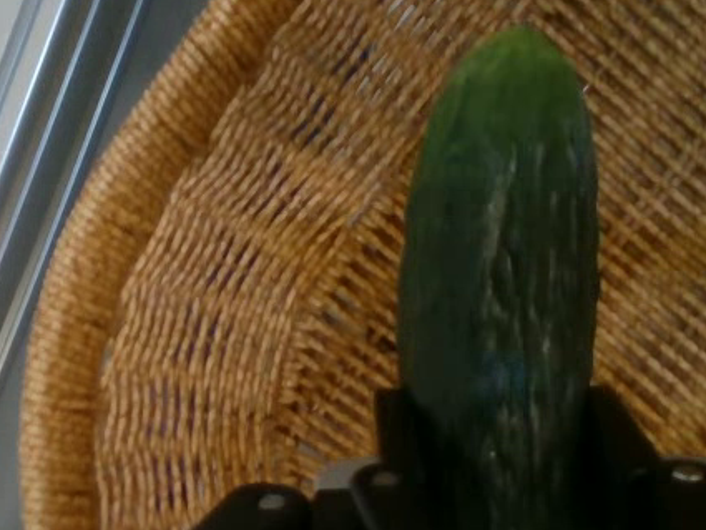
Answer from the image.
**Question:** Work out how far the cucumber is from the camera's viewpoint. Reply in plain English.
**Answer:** Looking through the camera, the cucumber is about 6.3 inches away.

